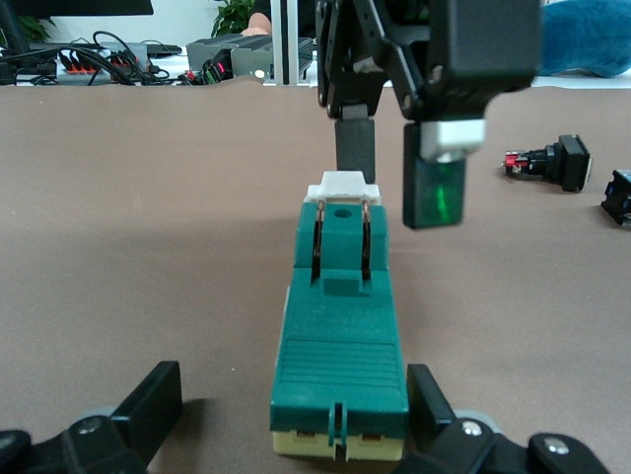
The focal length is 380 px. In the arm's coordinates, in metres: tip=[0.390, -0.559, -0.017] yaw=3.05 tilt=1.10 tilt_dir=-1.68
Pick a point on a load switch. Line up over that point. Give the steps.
Load switch: pixel (339, 336)
Spot straight below the gripper: (294, 385)
Error right in the picture ~ 0.018 m
Error up in the picture ~ -0.007 m (as if seen from straight overhead; perspective puts the point's pixel above the landing spot)
Picture right, in the arm's axes = (cos(yaw), sin(yaw)) = (cos(3.05), sin(3.05)) = (-0.996, 0.091)
Picture up, in the arm's axes = (-sin(yaw), cos(yaw)) = (-0.091, -0.996)
Move = error right * picture right + error up * picture up = 0.018 * (-0.996, 0.091) + (-0.007) * (-0.091, -0.996) = (-0.017, 0.009) m
Goal = tip + move = (0.390, -0.559) + (-0.017, 0.009) = (0.373, -0.550) m
Distance to move = sqrt((-0.017)**2 + 0.009**2) = 0.019 m
Lined up before the move (within 0.02 m)? 0.019 < 0.02, so yes
